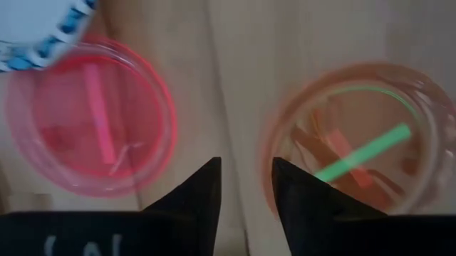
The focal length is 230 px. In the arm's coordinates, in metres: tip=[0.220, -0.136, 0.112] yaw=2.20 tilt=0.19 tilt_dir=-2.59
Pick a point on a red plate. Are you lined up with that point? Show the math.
Red plate: at (92, 116)
Spot straight below the gripper: (240, 137)
Offset right in the image ≈ -0.143 m
Offset up in the image ≈ 0.015 m
Image right, in the arm's axes = (cos(yaw), sin(yaw)) = (cos(2.20), sin(2.20)) = (-0.589, 0.808)
Image up, in the arm's axes = (-sin(yaw), cos(yaw)) = (-0.808, -0.589)
Move = offset right · image right + offset up · image up = -0.143 · (-0.589, 0.808) + 0.015 · (-0.808, -0.589) = (0.072, -0.124) m
Goal = tip + move = (0.220, -0.136) + (0.072, -0.124) = (0.292, -0.260) m
Length of the move = √(0.072² + (-0.124)²) = 0.143 m
Lined up (within 0.02 m)? 0.143 ≥ 0.02, so no
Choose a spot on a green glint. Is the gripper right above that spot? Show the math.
Green glint: at (372, 147)
Spot straight below the gripper: (240, 137)
Offset right in the image ≈ 0.111 m
Offset up in the image ≈ -0.009 m
Image right, in the arm's axes = (cos(yaw), sin(yaw)) = (cos(2.20), sin(2.20)) = (-0.589, 0.808)
Image up, in the arm's axes = (-sin(yaw), cos(yaw)) = (-0.808, -0.589)
Move = offset right · image right + offset up · image up = 0.111 · (-0.589, 0.808) + (-0.009) · (-0.808, -0.589) = (-0.058, 0.095) m
Goal = tip + move = (0.220, -0.136) + (-0.058, 0.095) = (0.162, -0.041) m
Length of the move = √((-0.058)² + 0.095²) = 0.111 m
Lined up (within 0.02 m)? 0.111 ≥ 0.02, so no
